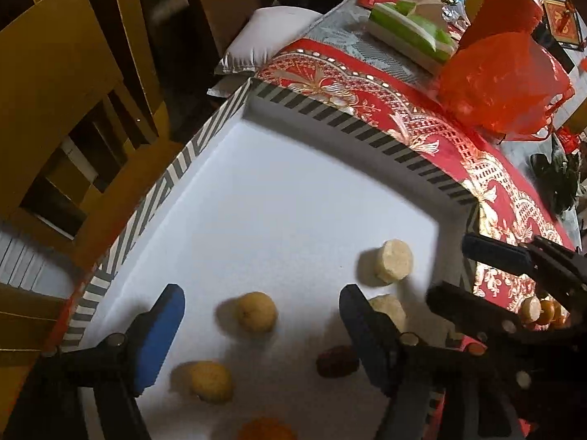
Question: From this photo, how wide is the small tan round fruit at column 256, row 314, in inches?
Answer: 1 inch

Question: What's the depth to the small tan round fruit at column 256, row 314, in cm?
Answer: 13 centimeters

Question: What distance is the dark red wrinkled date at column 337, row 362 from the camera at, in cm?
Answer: 13 centimeters

